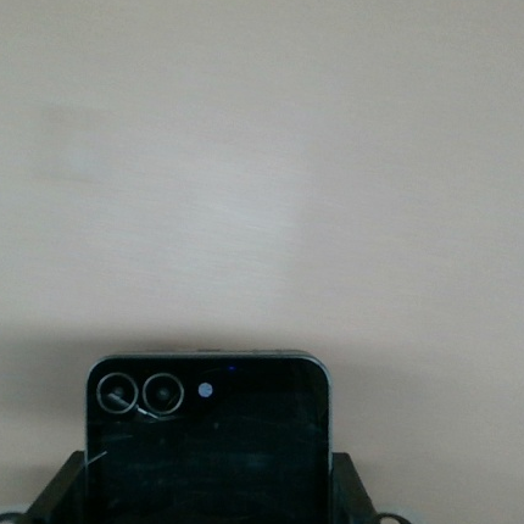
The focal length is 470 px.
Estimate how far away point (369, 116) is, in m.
0.186
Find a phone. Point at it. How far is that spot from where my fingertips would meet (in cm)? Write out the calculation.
Where the fingertips would meet: pixel (210, 470), depth ≈ 16.4 cm
Phone: pixel (207, 447), depth ≈ 13.2 cm
Ahead = object depth - fingertip depth = 13.2 - 16.4 = -3.2 cm
Right of the fingertips ≈ 0.1 cm
Down from the fingertips ≈ -1.8 cm
Straight-line distance = √(ahead² + right² + down²) = √((-3.2)² + 0.1² + (-1.8)²) = 3.7 cm
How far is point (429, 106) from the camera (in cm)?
18.8
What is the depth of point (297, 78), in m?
0.184
